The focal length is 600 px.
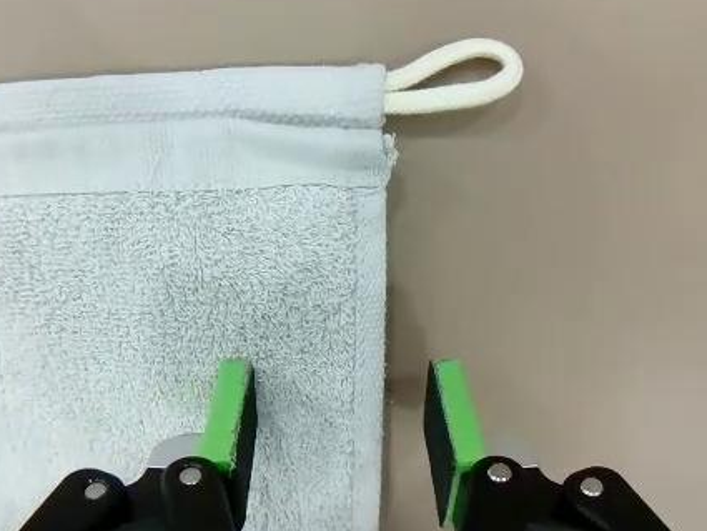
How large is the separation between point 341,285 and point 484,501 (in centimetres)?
7.8

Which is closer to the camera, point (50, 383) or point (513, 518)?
point (513, 518)

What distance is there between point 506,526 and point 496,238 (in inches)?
3.41

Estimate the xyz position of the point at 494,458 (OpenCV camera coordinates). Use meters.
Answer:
(0.026, 0.036, 0.106)

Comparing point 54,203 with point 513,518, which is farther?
point 54,203

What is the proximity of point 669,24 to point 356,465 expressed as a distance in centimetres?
15.8

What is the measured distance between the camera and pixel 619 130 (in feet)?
0.506

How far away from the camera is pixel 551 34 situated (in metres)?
0.150

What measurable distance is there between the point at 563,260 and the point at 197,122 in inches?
4.18

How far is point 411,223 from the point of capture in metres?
0.159

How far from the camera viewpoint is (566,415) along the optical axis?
168 millimetres

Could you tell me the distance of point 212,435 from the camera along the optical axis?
0.375 ft

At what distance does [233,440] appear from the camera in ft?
0.372

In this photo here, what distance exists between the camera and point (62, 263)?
6.29 inches

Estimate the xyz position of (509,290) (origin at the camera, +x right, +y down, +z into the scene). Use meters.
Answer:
(0.043, 0.007, 0.162)

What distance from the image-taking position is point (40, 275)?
16.0 centimetres

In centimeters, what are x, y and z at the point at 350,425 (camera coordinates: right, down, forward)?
(-0.1, 4.6, 16.8)

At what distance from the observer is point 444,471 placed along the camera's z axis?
0.114 meters

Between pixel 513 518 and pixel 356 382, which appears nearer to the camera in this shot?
pixel 513 518

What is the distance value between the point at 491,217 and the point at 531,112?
30 mm

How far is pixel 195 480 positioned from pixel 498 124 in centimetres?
11.4
